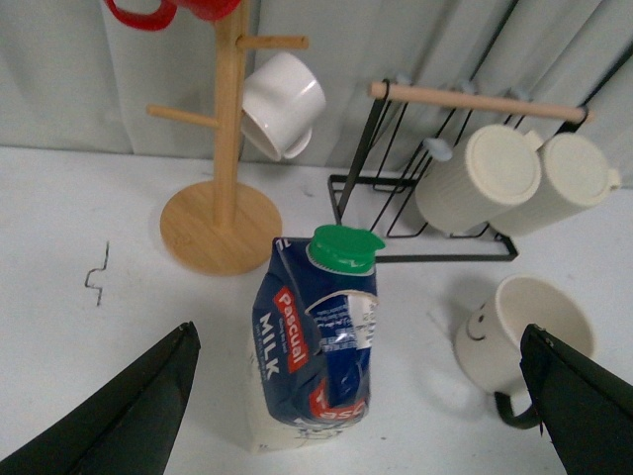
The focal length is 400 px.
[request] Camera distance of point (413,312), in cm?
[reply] around 41.6cm
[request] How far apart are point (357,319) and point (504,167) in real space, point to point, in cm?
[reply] around 24.6cm
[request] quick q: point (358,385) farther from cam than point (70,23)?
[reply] no
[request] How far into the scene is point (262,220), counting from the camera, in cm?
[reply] around 43.0cm
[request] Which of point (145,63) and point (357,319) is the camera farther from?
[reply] point (145,63)
